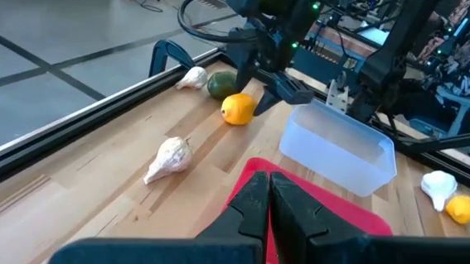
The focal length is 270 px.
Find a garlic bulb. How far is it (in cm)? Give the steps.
Position in the image: (173, 158)
Edge pixels: (160, 146), (170, 173)
Span in pixels = √((170 - 160)² + (173 - 146)²) = 29 px
True span ≈ 3.6 cm
Depth = focal length × true span / span in pixels = 270 × 3.6 / 29 = 33.5 cm
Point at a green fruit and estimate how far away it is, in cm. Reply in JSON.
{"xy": [221, 82], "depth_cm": 50.5}
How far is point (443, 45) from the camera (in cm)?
145.7
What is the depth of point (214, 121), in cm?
46.6
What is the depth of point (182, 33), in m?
3.058
